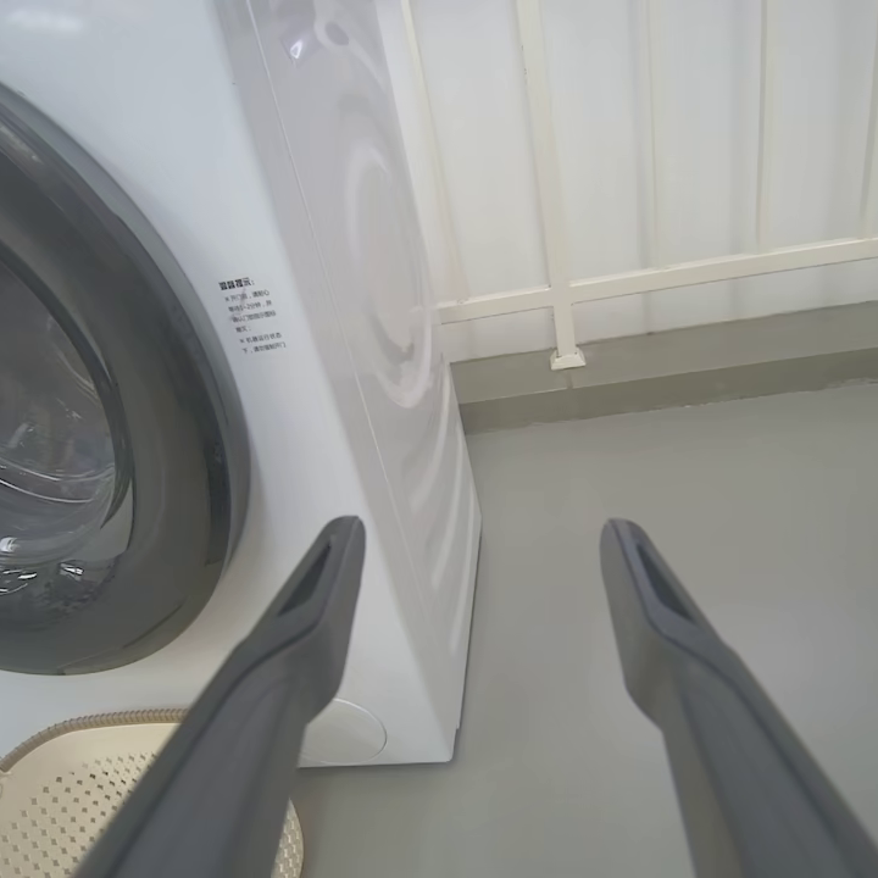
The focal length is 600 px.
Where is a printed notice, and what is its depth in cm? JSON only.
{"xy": [251, 306], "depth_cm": 37.9}
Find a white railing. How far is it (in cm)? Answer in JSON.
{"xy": [810, 257], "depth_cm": 123.9}
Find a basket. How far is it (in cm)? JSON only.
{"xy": [61, 782], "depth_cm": 59.5}
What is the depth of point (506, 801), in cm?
58.5
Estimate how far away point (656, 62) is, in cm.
113.6
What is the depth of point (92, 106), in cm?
32.8
